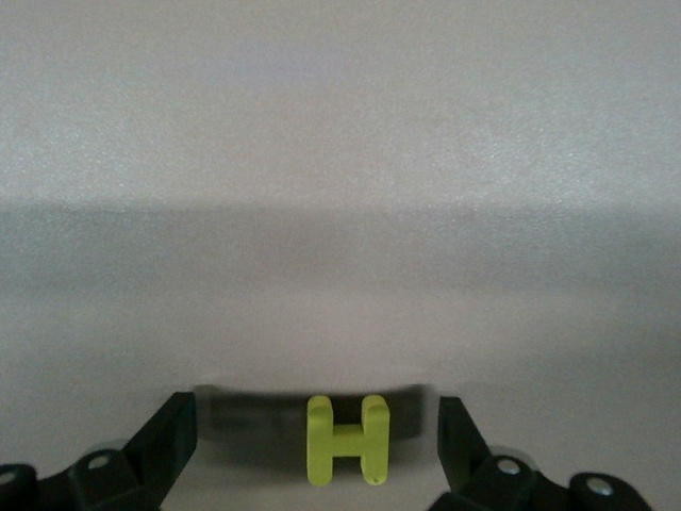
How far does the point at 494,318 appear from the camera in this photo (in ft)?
0.503

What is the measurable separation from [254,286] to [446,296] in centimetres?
6.9

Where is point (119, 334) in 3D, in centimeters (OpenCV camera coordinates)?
(-7.9, 2.6, 14.4)

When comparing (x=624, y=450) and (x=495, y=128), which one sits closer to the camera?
(x=495, y=128)

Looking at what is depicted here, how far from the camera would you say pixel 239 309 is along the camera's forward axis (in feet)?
0.479

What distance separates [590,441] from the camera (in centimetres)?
16.3

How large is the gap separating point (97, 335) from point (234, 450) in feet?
0.211

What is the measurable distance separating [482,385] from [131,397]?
0.129 metres

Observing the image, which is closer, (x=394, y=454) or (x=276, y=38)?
(x=276, y=38)

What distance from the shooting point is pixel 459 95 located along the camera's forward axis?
5.59 inches

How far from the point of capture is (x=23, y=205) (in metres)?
0.136

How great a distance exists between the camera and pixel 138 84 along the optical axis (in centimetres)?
13.4

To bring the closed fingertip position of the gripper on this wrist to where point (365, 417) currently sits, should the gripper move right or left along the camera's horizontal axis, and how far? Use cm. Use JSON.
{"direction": "right", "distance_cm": 1.8}

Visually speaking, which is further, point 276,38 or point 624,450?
point 624,450

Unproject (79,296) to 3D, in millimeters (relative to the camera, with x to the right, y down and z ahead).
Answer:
(-91, 13, 141)

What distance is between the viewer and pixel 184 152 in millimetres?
138

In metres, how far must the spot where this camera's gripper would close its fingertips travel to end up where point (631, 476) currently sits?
0.130

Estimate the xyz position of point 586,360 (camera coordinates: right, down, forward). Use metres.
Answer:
(0.094, 0.039, 0.158)

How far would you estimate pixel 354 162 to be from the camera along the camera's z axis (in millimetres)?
142

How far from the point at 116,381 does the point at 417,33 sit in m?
0.160

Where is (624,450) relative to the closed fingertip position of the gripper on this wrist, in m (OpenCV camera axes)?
(0.123, 0.014, 0.000)

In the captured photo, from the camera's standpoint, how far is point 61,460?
0.148m

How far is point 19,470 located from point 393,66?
0.511 feet

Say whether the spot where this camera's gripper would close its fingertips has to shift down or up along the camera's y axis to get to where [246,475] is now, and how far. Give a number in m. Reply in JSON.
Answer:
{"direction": "down", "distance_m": 0.019}

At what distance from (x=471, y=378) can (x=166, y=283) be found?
0.383ft
